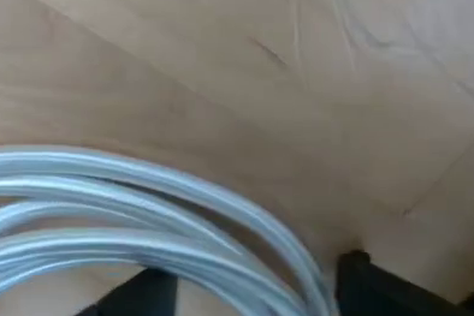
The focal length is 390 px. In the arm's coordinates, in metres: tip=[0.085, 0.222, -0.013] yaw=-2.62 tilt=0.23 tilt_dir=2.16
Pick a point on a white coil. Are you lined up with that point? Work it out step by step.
White coil: at (276, 273)
Spot straight below the gripper: (254, 270)
Gap right in the image ≈ 0.004 m
Gap up in the image ≈ 0.007 m
Image right, in the arm's axes = (cos(yaw), sin(yaw)) = (cos(-2.62), sin(-2.62)) = (-0.867, -0.498)
Image up, in the arm's axes = (-sin(yaw), cos(yaw)) = (0.498, -0.867)
Move = gap right × image right + gap up × image up = 0.004 × (-0.867, -0.498) + 0.007 × (0.498, -0.867) = (0.000, -0.008) m
Target = tip + move = (0.085, 0.222) + (0.000, -0.008) = (0.085, 0.214) m
Distance to move = √(0.000² + (-0.008)²) = 0.008 m
Lined up (within 0.02 m)? 0.008 < 0.02, so yes
